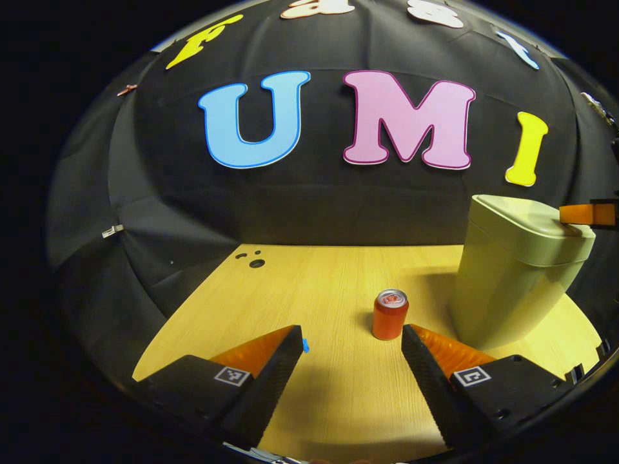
- the wooden table at <323, 283> depth from viewpoint: 0.53 m
- estimated depth of the orange pop can at <389, 314>: 0.29 m
- the surface at <335, 174>-the pale green bin at <510, 290> closer to camera: The pale green bin at <510, 290>
